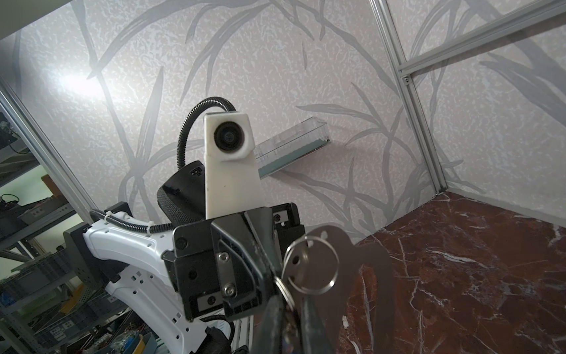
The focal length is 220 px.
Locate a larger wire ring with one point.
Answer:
[310,265]

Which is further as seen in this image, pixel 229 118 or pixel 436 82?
pixel 436 82

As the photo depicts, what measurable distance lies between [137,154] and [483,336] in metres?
0.878

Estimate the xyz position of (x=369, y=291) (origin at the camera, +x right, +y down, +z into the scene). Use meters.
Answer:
(0.207, 0.257, 0.529)

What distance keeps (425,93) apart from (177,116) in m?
0.744

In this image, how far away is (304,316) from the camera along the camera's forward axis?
0.253ft

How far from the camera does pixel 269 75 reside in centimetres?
67.8

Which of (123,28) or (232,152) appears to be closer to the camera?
(232,152)

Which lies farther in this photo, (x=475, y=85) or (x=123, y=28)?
(x=123, y=28)

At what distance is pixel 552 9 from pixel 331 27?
18.50 inches

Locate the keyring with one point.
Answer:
(335, 282)

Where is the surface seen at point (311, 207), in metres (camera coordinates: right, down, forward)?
(0.099, 0.099, 0.760)

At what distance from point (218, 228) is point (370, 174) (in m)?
0.702

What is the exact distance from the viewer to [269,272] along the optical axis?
107mm

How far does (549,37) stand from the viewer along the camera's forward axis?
1.198 feet

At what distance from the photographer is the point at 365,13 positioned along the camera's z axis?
67.3cm

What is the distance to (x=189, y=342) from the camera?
415 millimetres

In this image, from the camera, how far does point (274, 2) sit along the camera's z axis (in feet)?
2.120

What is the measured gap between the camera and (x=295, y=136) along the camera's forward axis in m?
0.637
